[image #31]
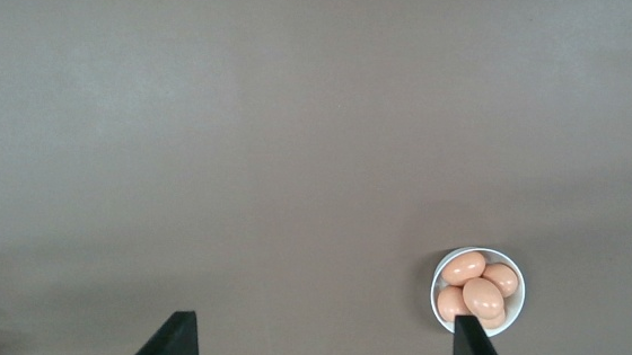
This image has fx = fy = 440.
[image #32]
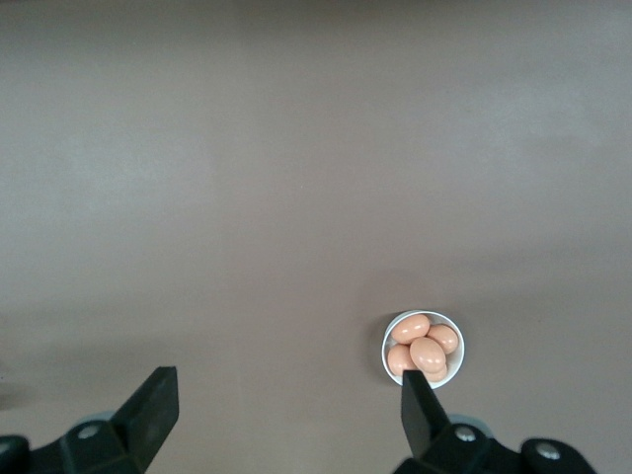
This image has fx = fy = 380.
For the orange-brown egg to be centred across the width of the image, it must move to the left.
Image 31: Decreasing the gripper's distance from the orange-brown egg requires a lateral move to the right.
